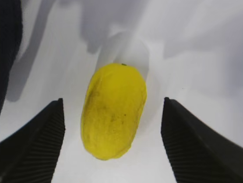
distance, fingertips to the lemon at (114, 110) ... 2 cm
